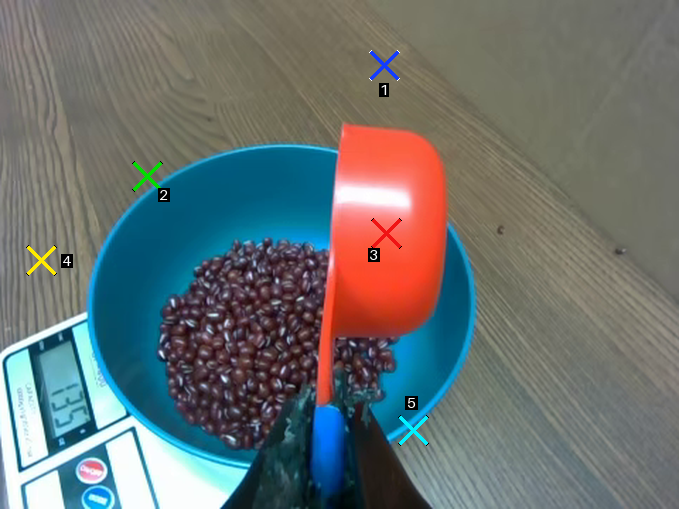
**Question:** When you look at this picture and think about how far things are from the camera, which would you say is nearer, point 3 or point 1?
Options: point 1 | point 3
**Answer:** point 3

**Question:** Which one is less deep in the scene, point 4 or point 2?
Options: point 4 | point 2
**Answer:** point 4

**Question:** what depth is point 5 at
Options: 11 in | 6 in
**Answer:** 11 in

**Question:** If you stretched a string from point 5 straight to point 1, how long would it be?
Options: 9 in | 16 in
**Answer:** 16 in

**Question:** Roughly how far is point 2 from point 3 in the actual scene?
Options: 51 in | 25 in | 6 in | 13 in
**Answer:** 13 in

